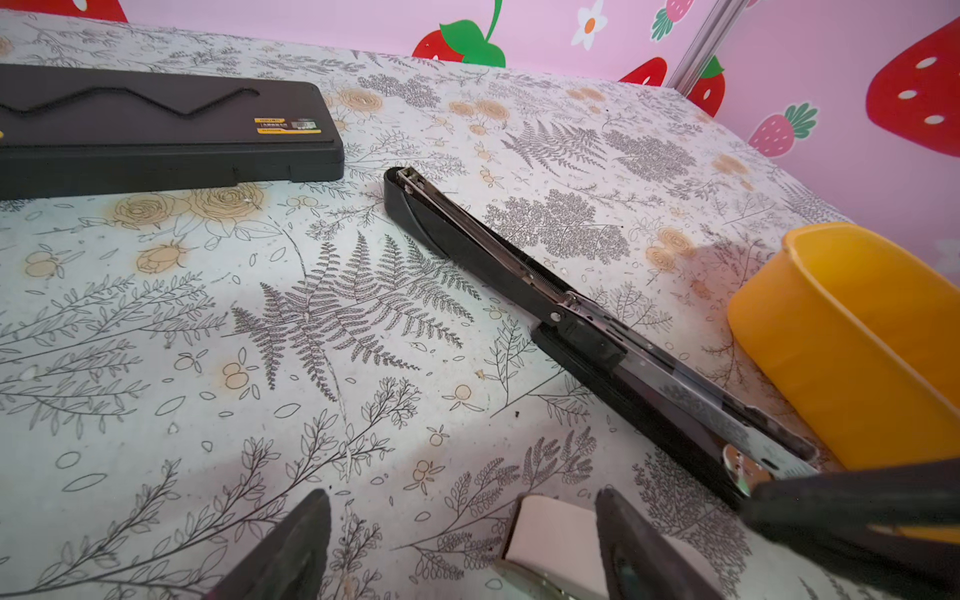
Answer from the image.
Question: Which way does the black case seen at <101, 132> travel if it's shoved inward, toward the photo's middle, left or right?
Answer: right

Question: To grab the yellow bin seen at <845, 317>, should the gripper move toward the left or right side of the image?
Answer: right

